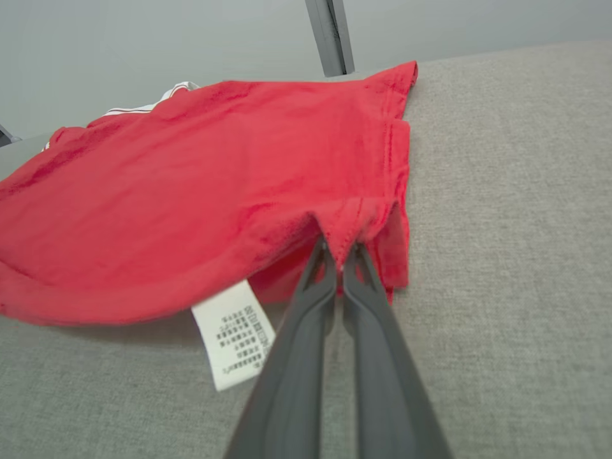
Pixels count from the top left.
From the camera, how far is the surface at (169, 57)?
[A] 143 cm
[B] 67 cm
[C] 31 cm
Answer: B
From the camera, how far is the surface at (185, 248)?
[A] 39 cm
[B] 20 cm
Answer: B
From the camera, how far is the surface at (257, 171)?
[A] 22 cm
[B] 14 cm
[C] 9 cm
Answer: A
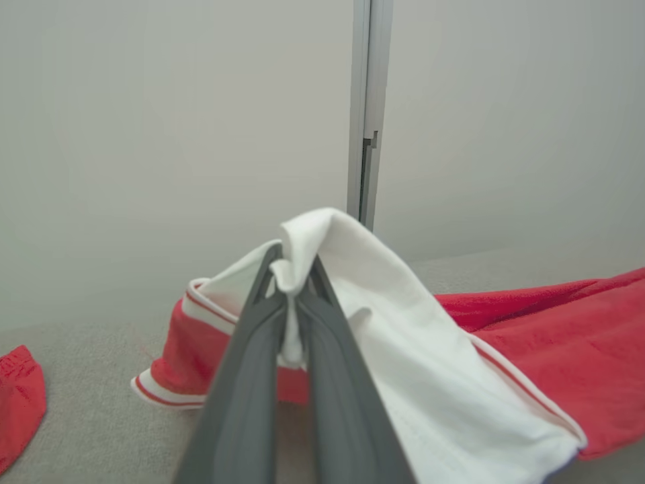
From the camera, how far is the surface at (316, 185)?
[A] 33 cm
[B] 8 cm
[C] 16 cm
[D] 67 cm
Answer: D
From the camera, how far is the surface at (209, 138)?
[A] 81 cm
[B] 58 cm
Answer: B
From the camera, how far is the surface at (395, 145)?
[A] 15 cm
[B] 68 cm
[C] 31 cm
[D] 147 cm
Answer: B
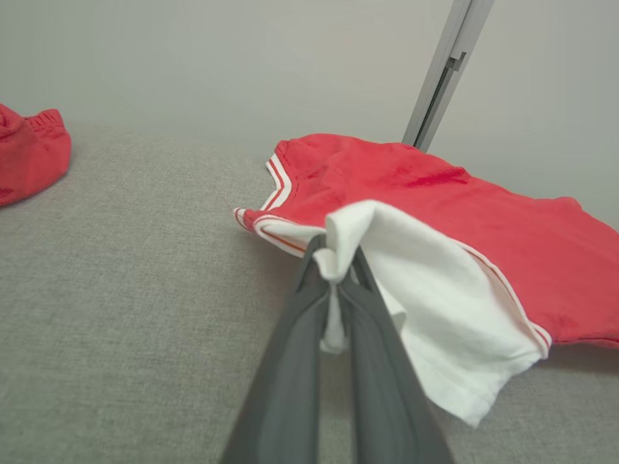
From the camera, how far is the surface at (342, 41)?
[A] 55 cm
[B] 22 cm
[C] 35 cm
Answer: A
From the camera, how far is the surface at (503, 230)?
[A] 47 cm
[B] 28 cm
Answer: B
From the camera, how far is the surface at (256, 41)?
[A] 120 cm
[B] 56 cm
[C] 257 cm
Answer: B
